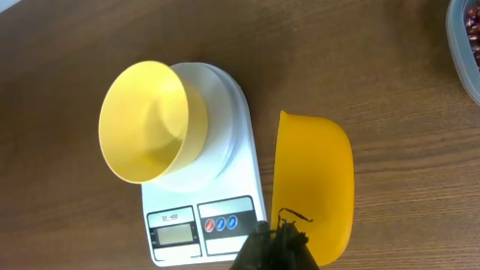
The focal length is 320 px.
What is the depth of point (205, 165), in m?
0.326
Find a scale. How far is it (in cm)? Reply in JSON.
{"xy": [203, 225], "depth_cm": 33.9}
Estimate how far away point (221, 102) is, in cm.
32.9
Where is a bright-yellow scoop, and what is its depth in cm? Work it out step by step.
Pixel: (316, 186)
Edges: (274, 186), (355, 192)
Apparent size = √((355 − 274)² + (192 − 186)²) = 81 px
Physical size ≈ 3.0 cm
Distance = focal length × physical size ÷ apparent size = 320 × 3.0 ÷ 81 = 11.9 cm
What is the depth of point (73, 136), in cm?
47.6
